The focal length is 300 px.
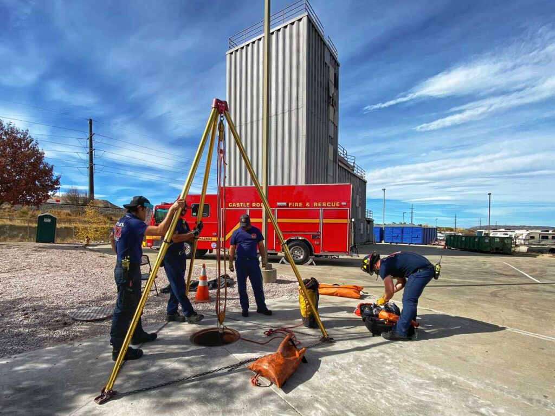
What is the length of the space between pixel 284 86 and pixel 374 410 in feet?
53.1

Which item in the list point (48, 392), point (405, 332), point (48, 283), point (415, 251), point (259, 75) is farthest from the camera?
point (415, 251)

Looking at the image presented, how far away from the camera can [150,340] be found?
3.72 meters

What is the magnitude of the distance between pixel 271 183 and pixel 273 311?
1189cm

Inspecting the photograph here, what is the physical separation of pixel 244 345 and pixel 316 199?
335 inches

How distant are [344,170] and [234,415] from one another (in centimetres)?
2222

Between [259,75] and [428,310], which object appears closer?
[428,310]

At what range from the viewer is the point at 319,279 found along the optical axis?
8.73 m

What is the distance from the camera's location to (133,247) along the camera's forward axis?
326 cm

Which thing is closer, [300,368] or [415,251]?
[300,368]

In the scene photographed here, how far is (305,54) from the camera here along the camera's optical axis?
1583cm

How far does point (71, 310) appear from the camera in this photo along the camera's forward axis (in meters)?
4.89

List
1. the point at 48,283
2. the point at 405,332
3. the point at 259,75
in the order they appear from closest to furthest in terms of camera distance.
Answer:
the point at 405,332, the point at 48,283, the point at 259,75

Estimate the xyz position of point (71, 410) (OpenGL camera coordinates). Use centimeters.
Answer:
(-163, -160, -238)

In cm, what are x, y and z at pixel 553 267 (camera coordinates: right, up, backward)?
(1283, -276, -1401)

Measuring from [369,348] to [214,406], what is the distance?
6.92 ft

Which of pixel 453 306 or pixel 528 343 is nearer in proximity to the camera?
pixel 528 343

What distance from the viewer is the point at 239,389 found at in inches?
106

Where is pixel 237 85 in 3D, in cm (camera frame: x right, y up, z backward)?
(-238, 720, -1773)

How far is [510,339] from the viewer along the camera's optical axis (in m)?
4.28

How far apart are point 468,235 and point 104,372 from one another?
27.5 meters

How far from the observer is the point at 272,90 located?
1686cm

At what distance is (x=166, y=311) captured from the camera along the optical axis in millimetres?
4883
